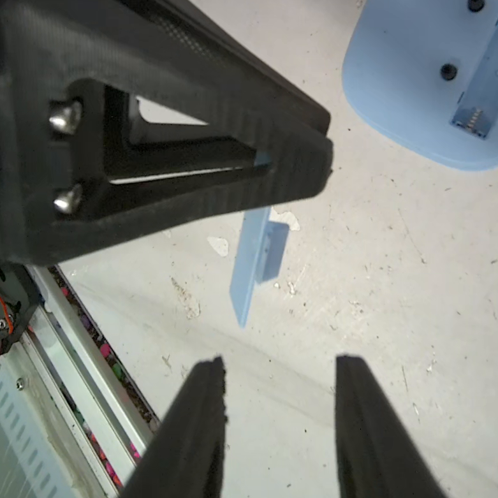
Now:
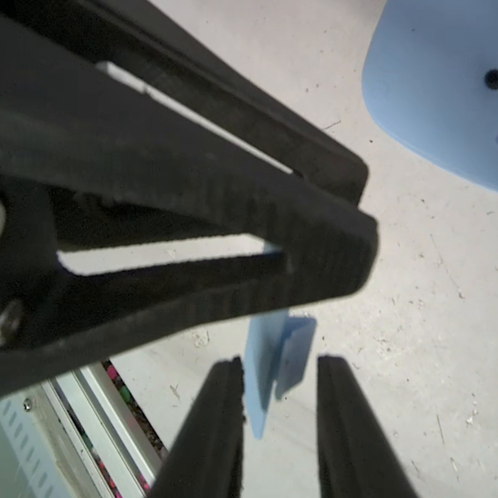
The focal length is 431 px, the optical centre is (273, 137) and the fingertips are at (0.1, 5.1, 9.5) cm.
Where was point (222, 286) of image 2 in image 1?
[223, 184]
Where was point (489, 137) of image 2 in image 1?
[444, 120]
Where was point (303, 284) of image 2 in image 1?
[280, 183]
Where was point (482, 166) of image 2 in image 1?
[439, 145]
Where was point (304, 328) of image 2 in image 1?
[281, 231]
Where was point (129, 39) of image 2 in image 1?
[164, 11]
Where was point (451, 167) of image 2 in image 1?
[415, 147]
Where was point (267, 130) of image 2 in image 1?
[258, 82]
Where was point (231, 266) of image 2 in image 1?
[229, 173]
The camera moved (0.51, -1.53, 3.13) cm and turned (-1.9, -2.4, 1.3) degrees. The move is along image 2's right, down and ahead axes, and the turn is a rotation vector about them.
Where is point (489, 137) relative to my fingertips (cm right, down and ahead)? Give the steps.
In image 1: (444, 120)
Lens distortion: small
With the camera's turn undone = (444, 120) rotated by (1.9, 2.4, -1.3) degrees = (465, 101)
Shift in y = 101 − 137 = -36 px
Pixels from centre = 101 − 137 = -36 px
Depth = (focal length × move down − pixels from centre × move ahead) / shift = (431 × (-1.53) − (-36) × 3.13) / (-36) = (-659.43 − (-112.68)) / (-36) = -546.75 / (-36) = 15.2 cm
Right of the camera = (x − centre x) × depth / focal length = (489 − 273) × 15.2 / 431 = 7.6 cm
Down from the camera = (y − centre y) × depth / focal length = (137 − 137) × 15.2 / 431 = 0.0 cm
From the fingertips = (right, down, depth) − fingertips = (7.6, 0.0, 15.2) − (0.1, 5.1, 9.5) = (7.5, -5.1, 5.7) cm
Is that point where the fingertips would close? no
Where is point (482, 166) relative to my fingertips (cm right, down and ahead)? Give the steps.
In image 1: (439, 145)
Lens distortion: small
With the camera's turn undone = (439, 145) rotated by (1.9, 2.4, -1.3) degrees = (460, 127)
Shift in y = 127 − 166 = -39 px
Pixels from centre = 127 − 137 = -10 px
Depth = (focal length × move down − pixels from centre × move ahead) / shift = (431 × (-1.53) − (-10) × 3.13) / (-39) = (-659.43 − (-31.3)) / (-39) = -628.13 / (-39) = 16.1 cm
Right of the camera = (x − centre x) × depth / focal length = (482 − 273) × 16.1 / 431 = 7.8 cm
Down from the camera = (y − centre y) × depth / focal length = (166 − 137) × 16.1 / 431 = 1.1 cm
From the fingertips = (right, down, depth) − fingertips = (7.8, 1.1, 16.1) − (0.1, 5.1, 9.5) = (7.7, -4.0, 6.6) cm
Is that point where the fingertips would close? no
